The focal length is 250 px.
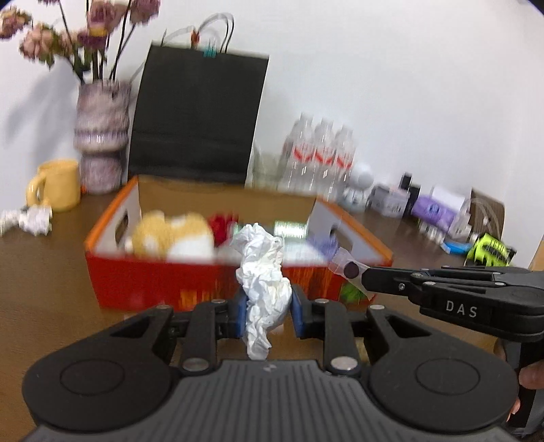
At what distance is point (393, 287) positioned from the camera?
6.77 inches

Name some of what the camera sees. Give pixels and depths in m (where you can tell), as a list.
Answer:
- clear-wrapped candy (349, 268)
- red box (218, 285): 0.221 m
- crumpled tissue (264, 272): 0.129 m

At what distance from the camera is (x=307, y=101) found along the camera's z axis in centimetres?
60.8

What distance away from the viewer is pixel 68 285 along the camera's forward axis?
0.22 m

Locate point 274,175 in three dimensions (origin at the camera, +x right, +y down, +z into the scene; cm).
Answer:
(1.0, -13.0, 62.7)

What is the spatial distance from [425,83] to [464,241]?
21.88 inches

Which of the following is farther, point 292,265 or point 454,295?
point 292,265

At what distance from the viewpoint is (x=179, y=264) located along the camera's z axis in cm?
19.9

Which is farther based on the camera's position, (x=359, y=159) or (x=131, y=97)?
(x=359, y=159)

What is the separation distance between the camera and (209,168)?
507 mm

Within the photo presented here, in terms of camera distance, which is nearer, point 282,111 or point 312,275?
point 312,275

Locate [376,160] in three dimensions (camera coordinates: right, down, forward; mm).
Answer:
(337, -212, 744)

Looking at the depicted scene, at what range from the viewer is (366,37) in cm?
54.8

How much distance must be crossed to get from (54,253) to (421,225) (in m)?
0.86

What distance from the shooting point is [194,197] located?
1.338 ft

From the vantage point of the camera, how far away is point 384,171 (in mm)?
769

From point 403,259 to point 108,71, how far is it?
0.80 m

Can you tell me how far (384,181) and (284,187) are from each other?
37.5cm
